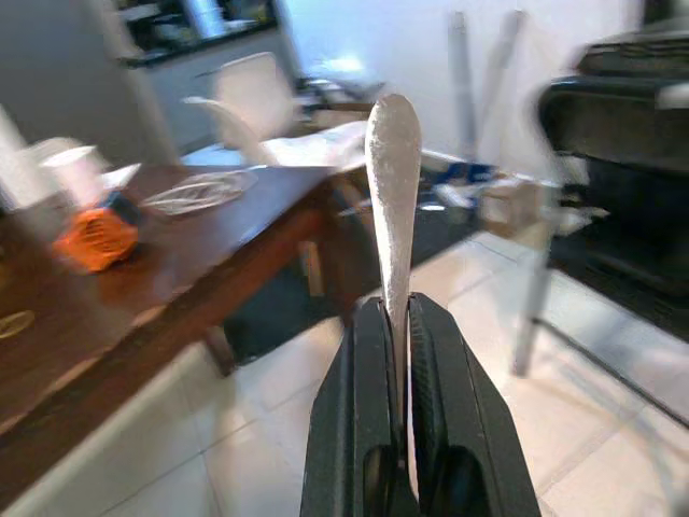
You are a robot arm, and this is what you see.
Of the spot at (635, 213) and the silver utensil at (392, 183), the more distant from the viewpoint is the spot at (635, 213).
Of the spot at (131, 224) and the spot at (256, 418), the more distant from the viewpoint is the spot at (256, 418).
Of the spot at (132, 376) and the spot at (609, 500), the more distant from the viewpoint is the spot at (609, 500).
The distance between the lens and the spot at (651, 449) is 0.856 m.
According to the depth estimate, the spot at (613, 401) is 0.971 m from the camera.
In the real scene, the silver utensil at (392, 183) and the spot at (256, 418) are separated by 1.213 m, point to point.
